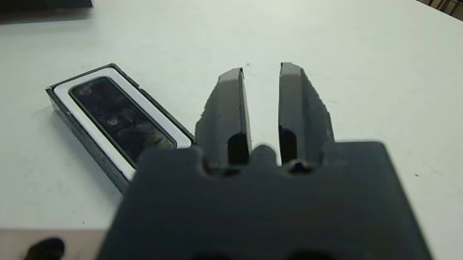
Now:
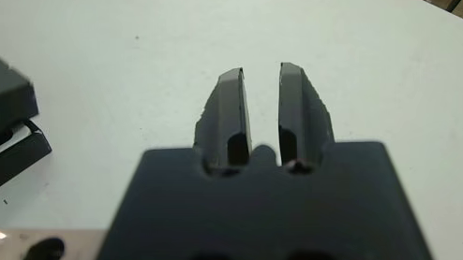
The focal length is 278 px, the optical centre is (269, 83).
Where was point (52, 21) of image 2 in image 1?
[177, 47]
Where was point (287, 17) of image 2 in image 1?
[372, 52]
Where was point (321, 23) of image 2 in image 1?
[406, 60]
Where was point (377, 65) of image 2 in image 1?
out of view
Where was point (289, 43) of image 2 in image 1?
[379, 78]
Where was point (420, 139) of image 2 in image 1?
out of view
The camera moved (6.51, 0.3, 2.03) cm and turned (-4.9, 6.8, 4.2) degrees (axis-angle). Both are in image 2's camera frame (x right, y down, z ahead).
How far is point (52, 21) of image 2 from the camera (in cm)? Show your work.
Same point in image 1: (177, 47)
Lens distortion: small
Corrected for the turn = (177, 47) rotated by (4.9, -6.8, -4.2) degrees = (134, 29)
Shift in x = 134 − 52 = 82 px
Pixels from centre = 134 − 269 = -135 px
Depth = (focal length × move right − pixels from centre × move ahead) ÷ shift = (278 × 6.51 − (-135) × 2.03) ÷ 82 = (1809.78 − (-274.05)) ÷ 82 = 2083.83 ÷ 82 = 25.4 cm
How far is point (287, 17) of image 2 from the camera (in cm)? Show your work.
Same point in image 1: (372, 52)
Lens distortion: small
Corrected for the turn = (372, 52) rotated by (4.9, -6.8, -4.2) degrees = (334, 23)
Shift in x = 334 − 287 = 47 px
Pixels from centre = 334 − 269 = 65 px
Depth = (focal length × move right − pixels from centre × move ahead) ÷ shift = (278 × 6.51 − 65 × 2.03) ÷ 47 = (1809.78 − 131.95) ÷ 47 = 1677.83 ÷ 47 = 35.7 cm
